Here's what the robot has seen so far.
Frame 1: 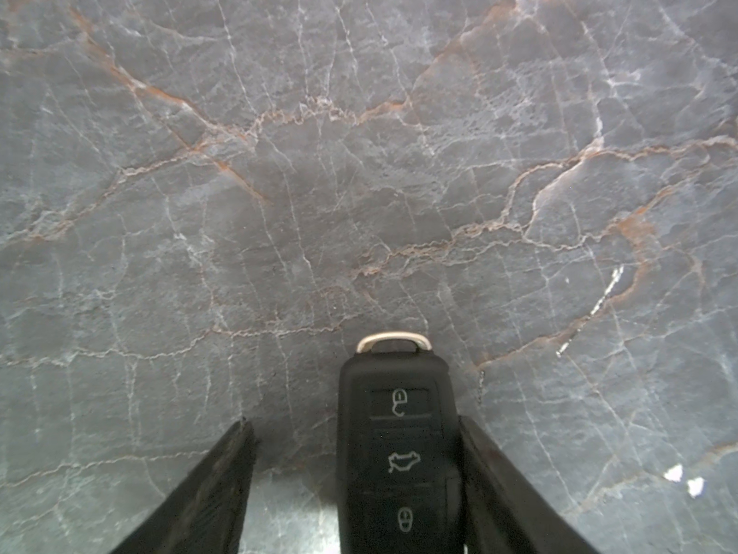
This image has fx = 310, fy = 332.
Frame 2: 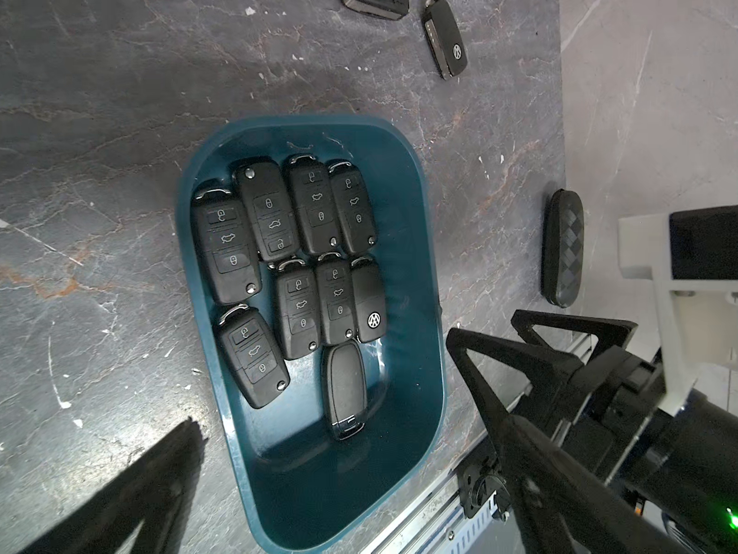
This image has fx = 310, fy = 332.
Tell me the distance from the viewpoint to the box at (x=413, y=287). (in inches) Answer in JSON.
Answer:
{"value_in": 10.0}
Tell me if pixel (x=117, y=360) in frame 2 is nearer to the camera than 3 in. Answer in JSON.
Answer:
{"value": false}
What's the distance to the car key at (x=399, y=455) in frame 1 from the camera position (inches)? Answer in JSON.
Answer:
{"value_in": 3.1}
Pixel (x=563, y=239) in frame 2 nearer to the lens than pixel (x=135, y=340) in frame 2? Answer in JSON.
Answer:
{"value": false}
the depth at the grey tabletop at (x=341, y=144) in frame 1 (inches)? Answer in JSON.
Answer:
{"value_in": 3.8}
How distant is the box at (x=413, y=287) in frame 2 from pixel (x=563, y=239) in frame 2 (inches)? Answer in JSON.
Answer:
{"value_in": 12.8}
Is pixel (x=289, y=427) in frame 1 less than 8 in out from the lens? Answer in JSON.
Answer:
{"value": true}
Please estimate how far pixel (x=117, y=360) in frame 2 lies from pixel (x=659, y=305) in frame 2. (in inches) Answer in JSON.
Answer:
{"value_in": 11.6}
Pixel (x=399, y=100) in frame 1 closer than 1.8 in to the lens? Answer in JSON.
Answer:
{"value": false}
